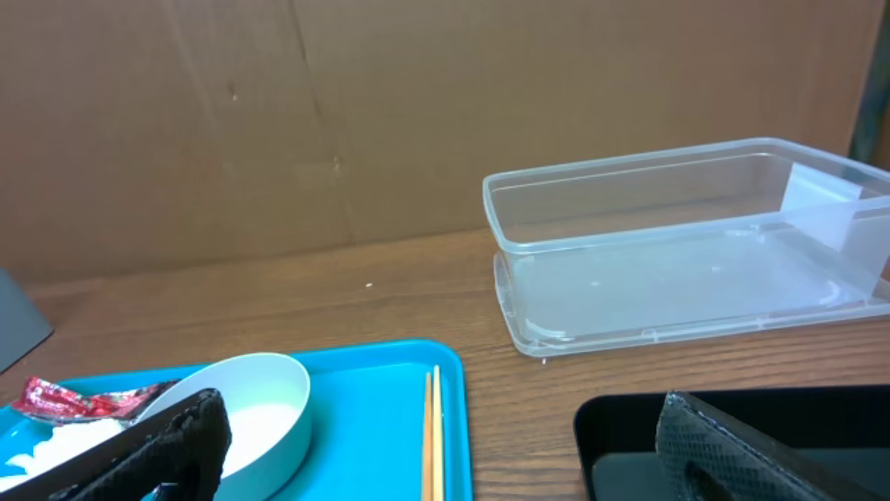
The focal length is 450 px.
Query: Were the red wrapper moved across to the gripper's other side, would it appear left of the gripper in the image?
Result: no
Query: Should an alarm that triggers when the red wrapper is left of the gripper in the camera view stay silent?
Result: no
